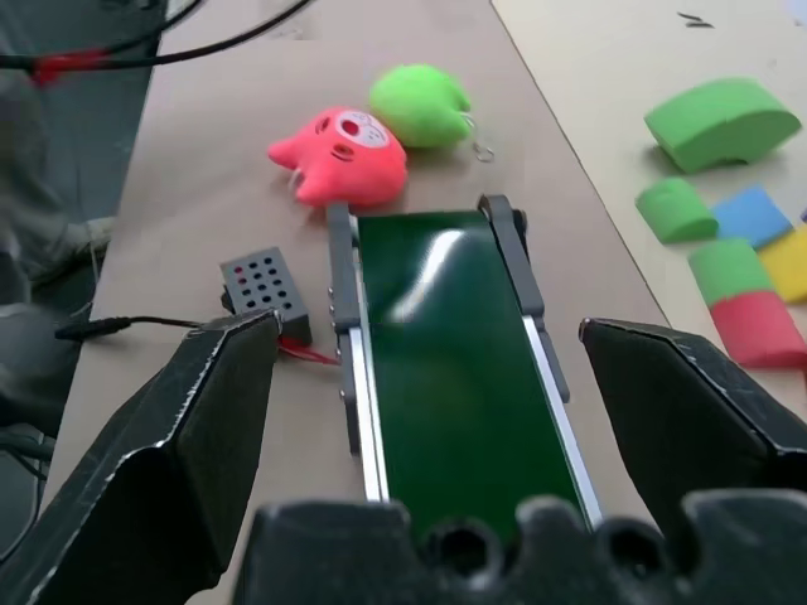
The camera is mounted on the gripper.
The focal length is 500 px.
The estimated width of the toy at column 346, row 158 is 0.084 m.
